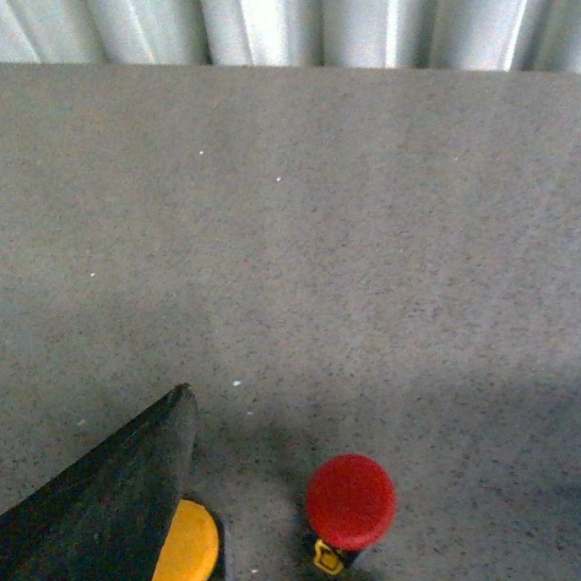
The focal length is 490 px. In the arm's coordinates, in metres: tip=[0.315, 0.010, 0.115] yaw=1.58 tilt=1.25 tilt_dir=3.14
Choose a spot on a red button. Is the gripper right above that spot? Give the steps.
Red button: pixel (351, 499)
Where the gripper would land: (350, 554)
Offset right in the picture: about 0.000 m
Offset up in the picture: about 0.020 m
Picture right, in the arm's axes = (cos(yaw), sin(yaw)) = (cos(1.58), sin(1.58)) = (-0.009, 1.000)
Picture up, in the arm's axes = (-sin(yaw), cos(yaw)) = (-1.000, -0.009)
Move = offset right * picture right + offset up * picture up = 0.000 * (-0.009, 1.000) + 0.020 * (-1.000, -0.009) = (-0.020, 0.000) m
Goal = tip + move = (0.315, 0.010) + (-0.020, 0.000) = (0.295, 0.010) m
Length of the move = sqrt((-0.020)^2 + 0.000^2) = 0.02000 m
Lined up (within 0.02 m)? 0.02000 >= 0.02, so no
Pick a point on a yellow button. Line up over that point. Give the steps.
Yellow button: pixel (189, 546)
Where the gripper would land: (350, 554)
Offset right in the picture: about -0.063 m
Offset up in the picture: about 0.003 m
Picture right, in the arm's axes = (cos(yaw), sin(yaw)) = (cos(1.58), sin(1.58)) = (-0.009, 1.000)
Picture up, in the arm's axes = (-sin(yaw), cos(yaw)) = (-1.000, -0.009)
Move = offset right * picture right + offset up * picture up = -0.063 * (-0.009, 1.000) + 0.003 * (-1.000, -0.009) = (-0.002, -0.063) m
Goal = tip + move = (0.315, 0.010) + (-0.002, -0.063) = (0.313, -0.053) m
Length of the move = sqrt((-0.002)^2 + (-0.063)^2) = 0.063 m
Lined up already (within 0.02 m)? 0.063 >= 0.02, so no
